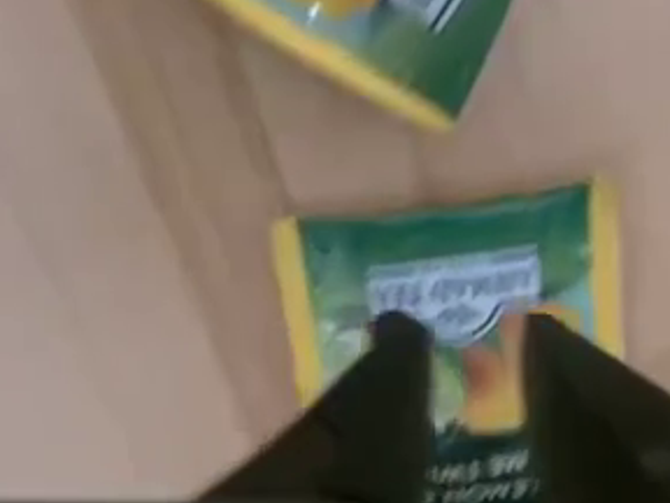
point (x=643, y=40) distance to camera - 132mm.
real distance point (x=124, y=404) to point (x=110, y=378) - 6mm.
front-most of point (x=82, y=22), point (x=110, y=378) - Point (x=82, y=22).
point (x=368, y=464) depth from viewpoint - 63mm.
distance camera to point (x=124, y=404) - 154mm.
